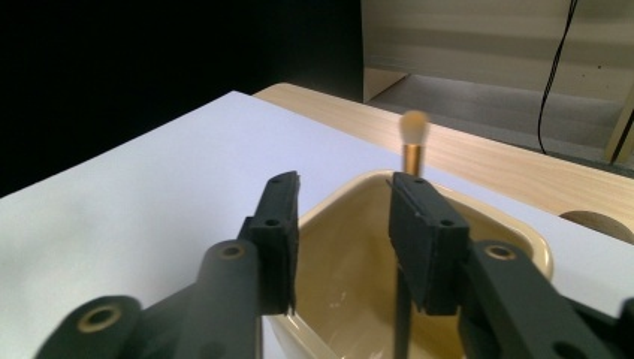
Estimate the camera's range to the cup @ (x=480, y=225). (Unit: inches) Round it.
around 5 in

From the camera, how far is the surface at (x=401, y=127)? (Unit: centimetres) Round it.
around 41 cm

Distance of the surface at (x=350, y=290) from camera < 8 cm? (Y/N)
N

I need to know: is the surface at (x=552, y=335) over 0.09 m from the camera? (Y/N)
N

